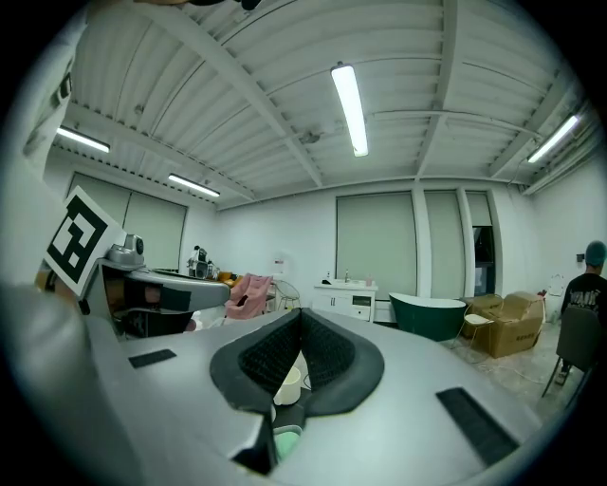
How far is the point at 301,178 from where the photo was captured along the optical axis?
114.51 inches

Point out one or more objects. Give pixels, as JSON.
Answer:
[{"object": "pale cup", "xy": [286, 384]}]

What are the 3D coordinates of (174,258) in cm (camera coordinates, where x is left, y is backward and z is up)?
(365.1, -320.2, -56.4)

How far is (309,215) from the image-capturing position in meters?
3.08

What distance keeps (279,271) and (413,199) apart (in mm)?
3066

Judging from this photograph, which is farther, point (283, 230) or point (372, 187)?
point (283, 230)

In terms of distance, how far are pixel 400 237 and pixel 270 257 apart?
2783 millimetres

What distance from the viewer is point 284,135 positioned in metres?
1.53

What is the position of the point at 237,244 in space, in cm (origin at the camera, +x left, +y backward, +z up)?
(183.8, -378.8, -15.9)

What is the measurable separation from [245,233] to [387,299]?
12.078ft

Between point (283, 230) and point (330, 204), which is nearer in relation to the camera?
point (330, 204)

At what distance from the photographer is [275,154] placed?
2163 millimetres

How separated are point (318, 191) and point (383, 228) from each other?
62.71 inches

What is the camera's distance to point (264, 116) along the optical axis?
123.9 centimetres

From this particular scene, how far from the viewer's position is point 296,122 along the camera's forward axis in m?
1.54

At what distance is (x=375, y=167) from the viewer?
2315mm

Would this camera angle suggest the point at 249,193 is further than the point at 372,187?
Yes

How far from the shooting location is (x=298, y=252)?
3.04m
